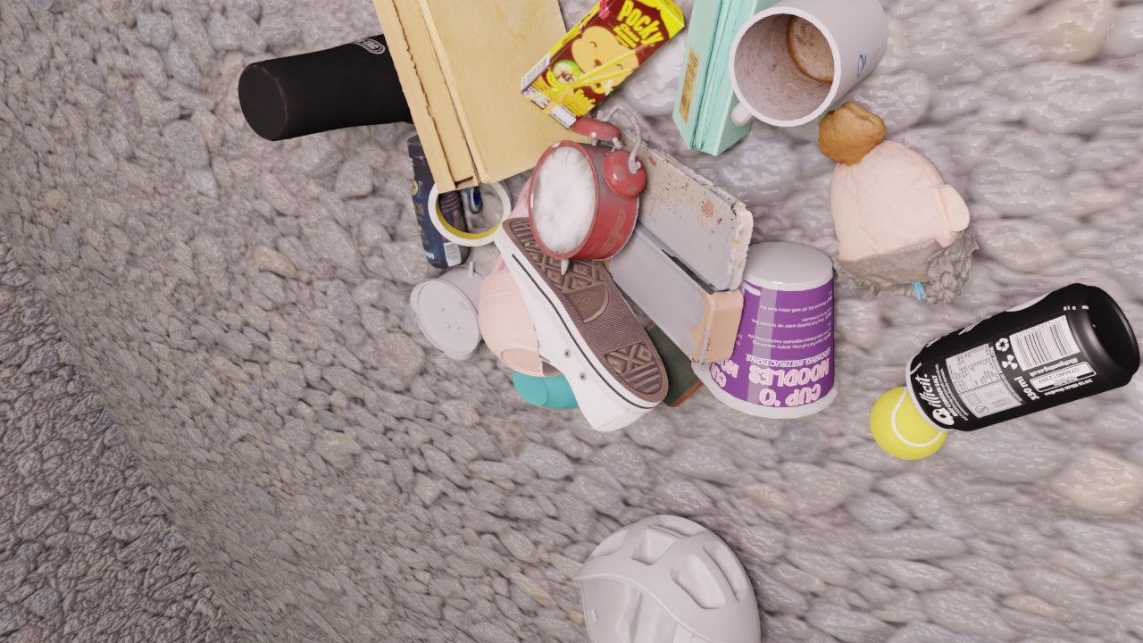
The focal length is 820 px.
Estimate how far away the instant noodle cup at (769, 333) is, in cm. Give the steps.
Edges: (768, 242), (768, 418)
True span across the view ≈ 15.8 cm
Span in pixels = 418 - 242 = 176 px
Depth = focal length · true span / span in pixels = 820 · 15.8 / 176 = 73.6 cm
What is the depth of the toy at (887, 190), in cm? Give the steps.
Edges: (873, 113), (873, 294)
True span across the view ≈ 14.1 cm
Span in pixels = 294 - 113 = 181 px
Depth = focal length · true span / span in pixels = 820 · 14.1 / 181 = 63.9 cm
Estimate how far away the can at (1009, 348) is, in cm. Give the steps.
Edges: (911, 395), (1130, 323)
True span across the view ≈ 17.9 cm
Span in pixels = √((1130 - 911)² + (395 - 323)²) = 231 px
Depth = focal length · true span / span in pixels = 820 · 17.9 / 231 = 63.5 cm
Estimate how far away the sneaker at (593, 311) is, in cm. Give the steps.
Edges: (509, 218), (639, 418)
True span across the view ≈ 23.7 cm
Span in pixels = √((639 - 509)² + (418 - 218)²) = 239 px
Depth = focal length · true span / span in pixels = 820 · 23.7 / 239 = 81.3 cm
